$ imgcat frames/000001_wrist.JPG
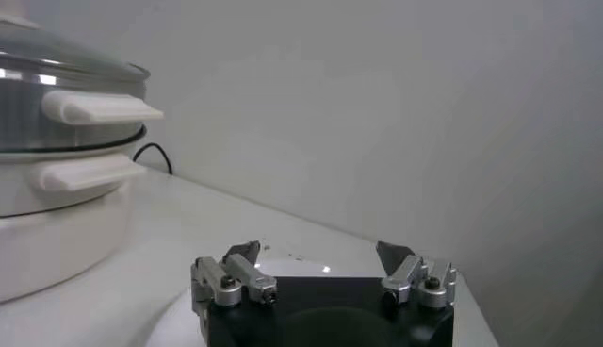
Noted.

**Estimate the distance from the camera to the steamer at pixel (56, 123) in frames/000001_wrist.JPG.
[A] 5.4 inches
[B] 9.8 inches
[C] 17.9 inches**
[B] 9.8 inches

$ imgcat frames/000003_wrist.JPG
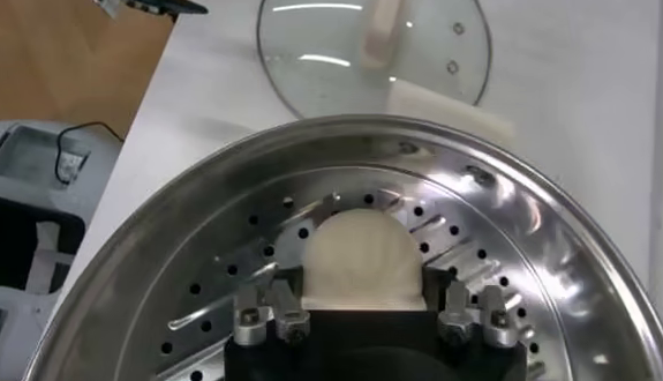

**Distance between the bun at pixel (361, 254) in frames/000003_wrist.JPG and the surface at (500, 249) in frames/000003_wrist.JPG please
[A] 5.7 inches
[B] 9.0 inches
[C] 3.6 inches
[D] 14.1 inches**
[C] 3.6 inches

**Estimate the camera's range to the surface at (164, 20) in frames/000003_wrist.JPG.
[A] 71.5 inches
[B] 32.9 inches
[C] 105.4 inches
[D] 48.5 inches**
[D] 48.5 inches

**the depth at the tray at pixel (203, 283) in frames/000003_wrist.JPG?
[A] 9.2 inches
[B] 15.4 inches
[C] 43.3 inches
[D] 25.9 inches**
[A] 9.2 inches

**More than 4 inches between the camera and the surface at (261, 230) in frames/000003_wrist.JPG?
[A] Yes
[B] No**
[A] Yes

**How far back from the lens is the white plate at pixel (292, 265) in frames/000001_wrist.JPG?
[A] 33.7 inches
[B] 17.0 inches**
[B] 17.0 inches

